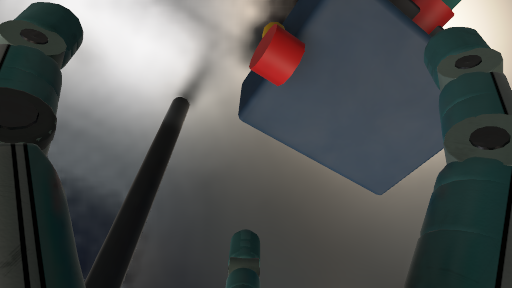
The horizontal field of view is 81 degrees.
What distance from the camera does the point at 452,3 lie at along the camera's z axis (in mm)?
290

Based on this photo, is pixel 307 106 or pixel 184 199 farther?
pixel 184 199

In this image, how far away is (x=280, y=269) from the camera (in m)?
0.600

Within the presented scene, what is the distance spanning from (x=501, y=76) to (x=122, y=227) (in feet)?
0.732

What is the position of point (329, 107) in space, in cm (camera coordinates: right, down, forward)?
(6.2, -3.1, 25.2)

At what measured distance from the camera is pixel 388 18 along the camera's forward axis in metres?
0.208

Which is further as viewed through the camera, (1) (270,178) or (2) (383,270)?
(2) (383,270)

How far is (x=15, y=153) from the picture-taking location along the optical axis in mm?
59

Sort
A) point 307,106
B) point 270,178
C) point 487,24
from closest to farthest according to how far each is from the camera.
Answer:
1. point 307,106
2. point 487,24
3. point 270,178

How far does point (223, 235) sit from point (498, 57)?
19.85 inches

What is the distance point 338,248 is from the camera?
553 mm

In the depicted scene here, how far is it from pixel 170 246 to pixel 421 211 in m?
0.442

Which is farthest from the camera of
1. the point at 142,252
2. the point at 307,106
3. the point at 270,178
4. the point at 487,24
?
the point at 142,252

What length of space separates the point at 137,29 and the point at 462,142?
1.074ft

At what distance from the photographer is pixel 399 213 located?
1.610 ft

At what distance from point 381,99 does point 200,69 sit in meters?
0.200

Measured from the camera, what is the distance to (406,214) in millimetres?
492

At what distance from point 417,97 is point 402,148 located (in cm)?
5.3

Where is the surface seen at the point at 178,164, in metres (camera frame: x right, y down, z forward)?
(-0.112, 0.030, 0.434)

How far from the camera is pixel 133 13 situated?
12.16 inches

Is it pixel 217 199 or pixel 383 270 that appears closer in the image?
pixel 217 199

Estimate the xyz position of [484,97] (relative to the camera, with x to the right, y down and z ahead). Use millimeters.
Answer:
(58, -12, 76)

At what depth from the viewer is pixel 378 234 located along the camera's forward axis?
52.5cm
